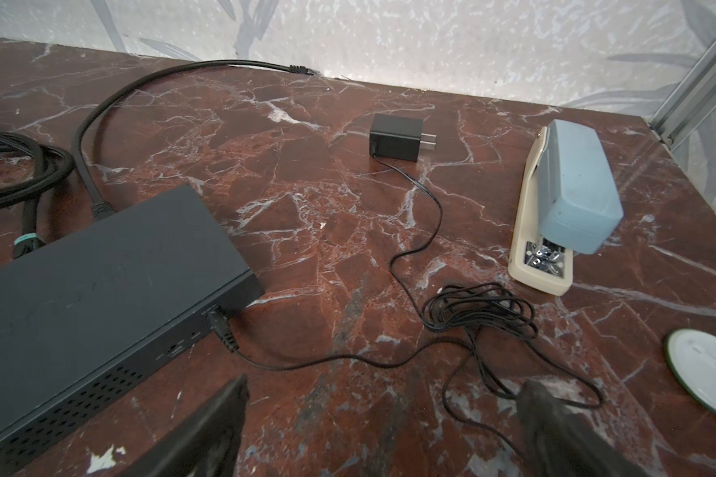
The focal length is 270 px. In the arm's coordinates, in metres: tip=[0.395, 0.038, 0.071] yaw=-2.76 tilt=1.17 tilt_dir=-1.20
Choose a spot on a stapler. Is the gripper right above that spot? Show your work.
Stapler: pixel (575, 193)
Where the gripper would land: (371, 423)
Offset right in the image: about 0.117 m
Offset up in the image: about 0.098 m
Image right, in the arm's axes = (cos(yaw), sin(yaw)) = (cos(-2.76), sin(-2.76)) = (-0.928, -0.372)
Image up, in the arm's axes = (-sin(yaw), cos(yaw)) = (0.372, -0.928)
Move = offset right * image right + offset up * image up = 0.117 * (-0.928, -0.372) + 0.098 * (0.372, -0.928) = (-0.072, -0.134) m
New position = tip + move = (0.395, 0.038) + (-0.072, -0.134) = (0.323, -0.096) m
Length of the move = sqrt((-0.072)^2 + (-0.134)^2) = 0.152 m
Lined up (within 0.02 m)? 0.152 >= 0.02, so no
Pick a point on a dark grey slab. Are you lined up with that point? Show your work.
Dark grey slab: pixel (105, 286)
Where the gripper would land: (371, 423)
Offset right in the image: about -0.152 m
Offset up in the image: about 0.059 m
Image right, in the arm's axes = (cos(yaw), sin(yaw)) = (cos(-2.76), sin(-2.76)) = (-0.928, -0.372)
Image up, in the arm's axes = (-sin(yaw), cos(yaw)) = (0.372, -0.928)
Move = offset right * image right + offset up * image up = -0.152 * (-0.928, -0.372) + 0.059 * (0.372, -0.928) = (0.163, 0.002) m
New position = tip + move = (0.395, 0.038) + (0.163, 0.002) = (0.558, 0.040) m
Length of the move = sqrt(0.163^2 + 0.002^2) = 0.163 m
Lined up (within 0.02 m)? 0.163 >= 0.02, so no
